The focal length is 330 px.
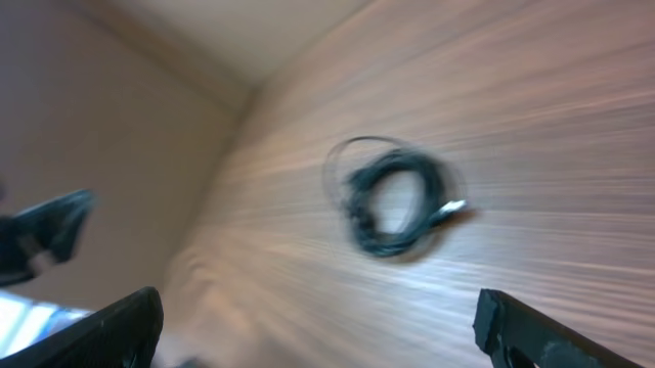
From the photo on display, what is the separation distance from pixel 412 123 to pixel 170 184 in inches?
30.23

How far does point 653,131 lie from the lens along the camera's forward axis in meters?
0.22

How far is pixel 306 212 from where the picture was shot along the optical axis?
0.50m

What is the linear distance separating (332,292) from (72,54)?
0.93 m

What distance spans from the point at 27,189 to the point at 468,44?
37.97 inches

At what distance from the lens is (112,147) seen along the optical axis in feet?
2.85

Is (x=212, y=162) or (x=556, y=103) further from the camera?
(x=212, y=162)

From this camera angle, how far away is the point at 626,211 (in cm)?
20.7

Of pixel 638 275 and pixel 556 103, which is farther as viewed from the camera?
pixel 556 103

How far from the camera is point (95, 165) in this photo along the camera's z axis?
2.771ft

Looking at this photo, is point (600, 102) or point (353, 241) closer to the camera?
point (600, 102)

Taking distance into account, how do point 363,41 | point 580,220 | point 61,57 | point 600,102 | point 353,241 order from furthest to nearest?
point 61,57 > point 363,41 > point 353,241 > point 600,102 > point 580,220

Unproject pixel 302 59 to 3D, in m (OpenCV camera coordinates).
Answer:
(-0.056, -0.314, 0.844)

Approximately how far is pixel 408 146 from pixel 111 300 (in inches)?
33.54

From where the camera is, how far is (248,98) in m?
1.09

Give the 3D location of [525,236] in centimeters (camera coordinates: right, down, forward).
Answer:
(15.0, 4.0, 24.6)

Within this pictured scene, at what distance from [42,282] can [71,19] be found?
2.171ft

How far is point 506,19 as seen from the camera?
1.190ft

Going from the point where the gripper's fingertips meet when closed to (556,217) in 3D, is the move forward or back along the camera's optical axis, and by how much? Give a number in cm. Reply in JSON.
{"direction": "forward", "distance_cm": 14.1}

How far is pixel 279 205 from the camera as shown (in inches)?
22.51

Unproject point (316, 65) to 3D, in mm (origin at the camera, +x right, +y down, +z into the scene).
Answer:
(-17, -264, 747)

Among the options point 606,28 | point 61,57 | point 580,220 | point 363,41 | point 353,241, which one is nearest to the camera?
point 580,220

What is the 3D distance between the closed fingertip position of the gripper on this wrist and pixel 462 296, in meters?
0.21

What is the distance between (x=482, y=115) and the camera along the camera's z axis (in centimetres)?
32.9

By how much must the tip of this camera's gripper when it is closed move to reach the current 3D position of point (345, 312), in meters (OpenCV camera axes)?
(0.022, 0.101, 0.254)

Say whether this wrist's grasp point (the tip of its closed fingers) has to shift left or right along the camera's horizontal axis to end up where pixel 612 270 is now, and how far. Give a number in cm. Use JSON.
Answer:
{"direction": "right", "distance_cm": 17.5}

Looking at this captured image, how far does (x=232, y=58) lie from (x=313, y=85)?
432mm
